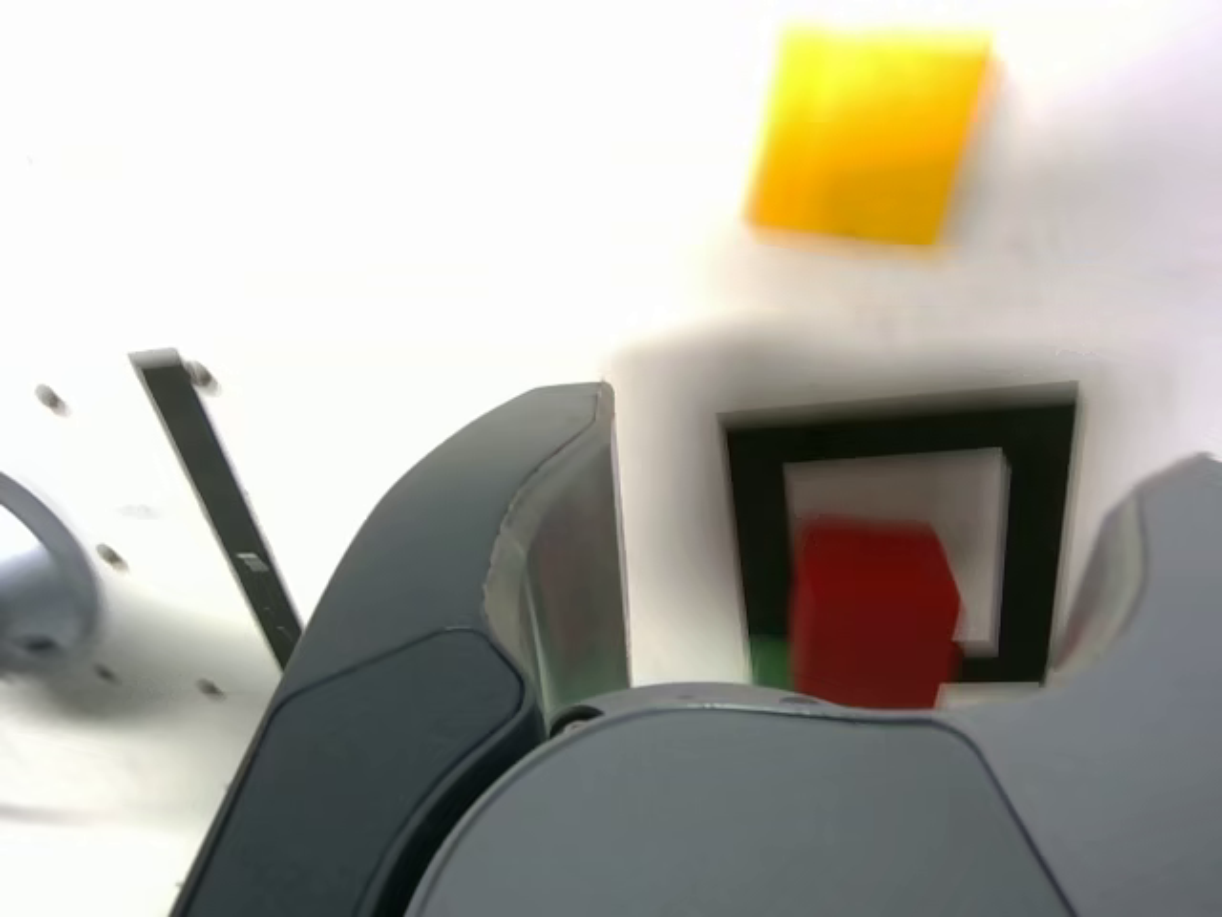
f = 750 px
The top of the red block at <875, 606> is 40 mm above the table.
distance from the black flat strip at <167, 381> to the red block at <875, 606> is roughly 235 mm
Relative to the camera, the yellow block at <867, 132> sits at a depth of 180 mm.
